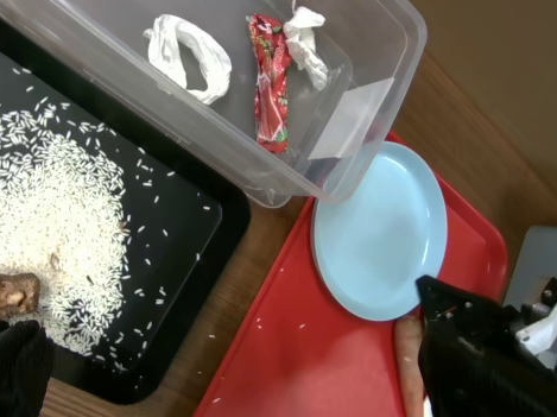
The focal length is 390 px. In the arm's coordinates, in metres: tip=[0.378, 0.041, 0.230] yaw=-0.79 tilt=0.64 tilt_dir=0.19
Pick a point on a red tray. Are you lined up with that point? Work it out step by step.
Red tray: at (308, 365)
Spot straight below the gripper: (121, 261)
Gap right in the picture ≈ 0.182 m
Gap up in the picture ≈ -0.106 m
Picture right, in the arm's axes = (cos(yaw), sin(yaw)) = (cos(-0.79), sin(-0.79)) = (0.704, -0.710)
Picture up, in the arm's axes = (-sin(yaw), cos(yaw)) = (0.710, 0.704)
Move = gap right * picture right + gap up * picture up = 0.182 * (0.704, -0.710) + (-0.106) * (0.710, 0.704) = (0.053, -0.204) m
New position = tip + move = (0.378, 0.041) + (0.053, -0.204) = (0.431, -0.163) m
Length of the move = sqrt(0.053^2 + (-0.204)^2) = 0.211 m
Lined up (within 0.02 m)? 0.211 >= 0.02, so no
